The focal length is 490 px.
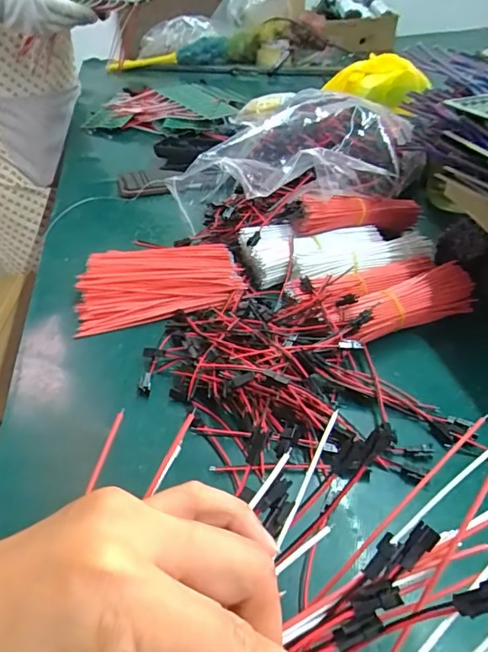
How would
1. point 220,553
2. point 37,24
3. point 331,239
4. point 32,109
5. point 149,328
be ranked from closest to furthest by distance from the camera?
point 220,553 → point 149,328 → point 331,239 → point 37,24 → point 32,109

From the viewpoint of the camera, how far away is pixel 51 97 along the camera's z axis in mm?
878

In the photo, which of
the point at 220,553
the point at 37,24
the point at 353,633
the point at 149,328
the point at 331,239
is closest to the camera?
the point at 220,553

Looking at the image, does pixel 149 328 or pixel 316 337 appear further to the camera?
pixel 149 328

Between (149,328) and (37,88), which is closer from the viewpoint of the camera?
(149,328)

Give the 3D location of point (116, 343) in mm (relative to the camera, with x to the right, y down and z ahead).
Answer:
(-110, 15, 419)

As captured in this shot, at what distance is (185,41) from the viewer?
1.215 metres

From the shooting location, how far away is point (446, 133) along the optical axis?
16.37 inches

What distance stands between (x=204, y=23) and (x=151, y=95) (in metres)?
0.442

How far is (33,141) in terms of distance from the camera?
2.895ft

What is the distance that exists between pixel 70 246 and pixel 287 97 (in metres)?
0.404

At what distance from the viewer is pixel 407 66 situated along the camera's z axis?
2.283ft

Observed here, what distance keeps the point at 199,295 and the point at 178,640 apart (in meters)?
0.346

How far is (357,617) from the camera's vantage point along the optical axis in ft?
0.587

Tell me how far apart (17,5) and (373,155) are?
594 millimetres

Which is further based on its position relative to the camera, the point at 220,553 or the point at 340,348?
the point at 340,348

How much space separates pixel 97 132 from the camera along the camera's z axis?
870mm

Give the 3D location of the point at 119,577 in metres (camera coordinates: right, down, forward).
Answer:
(-0.030, 0.062, 0.120)

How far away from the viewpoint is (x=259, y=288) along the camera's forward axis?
47.8 centimetres

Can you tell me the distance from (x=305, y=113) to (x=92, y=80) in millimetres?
878

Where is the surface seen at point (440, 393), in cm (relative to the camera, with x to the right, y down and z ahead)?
(14.7, 5.1, 36.6)

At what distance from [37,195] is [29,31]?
0.874 feet

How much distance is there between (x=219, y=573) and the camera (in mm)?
144
